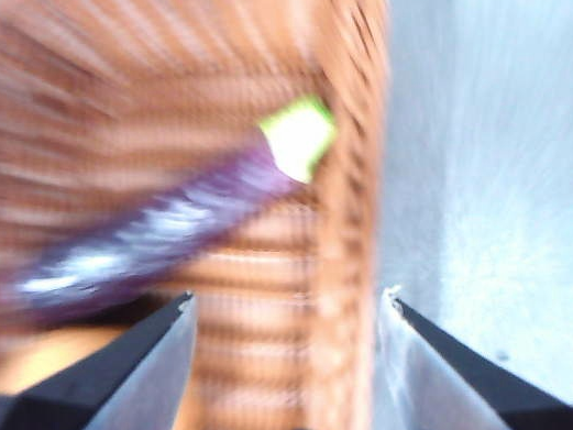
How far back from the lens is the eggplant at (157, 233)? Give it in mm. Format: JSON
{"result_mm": 213}
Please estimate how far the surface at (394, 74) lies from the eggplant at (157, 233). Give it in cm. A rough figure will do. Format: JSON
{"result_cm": 13}
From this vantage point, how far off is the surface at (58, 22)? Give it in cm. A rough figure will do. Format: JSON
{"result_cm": 22}
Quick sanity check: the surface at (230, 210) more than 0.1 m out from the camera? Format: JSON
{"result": true}
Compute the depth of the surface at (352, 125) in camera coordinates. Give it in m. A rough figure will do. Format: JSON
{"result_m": 0.17}
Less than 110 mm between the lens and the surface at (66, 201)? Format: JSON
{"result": false}
